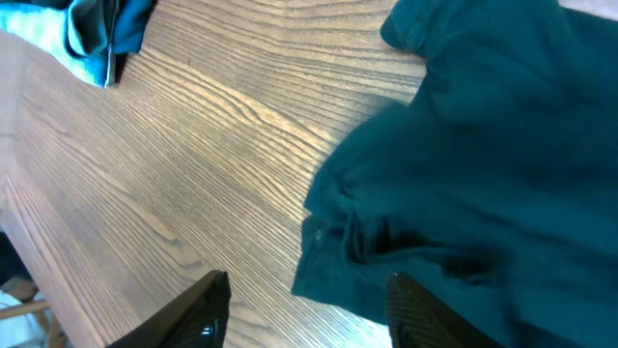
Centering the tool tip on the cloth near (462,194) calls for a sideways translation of 8.4 centimetres to the right.
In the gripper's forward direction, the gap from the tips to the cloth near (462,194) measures 7.8 centimetres.
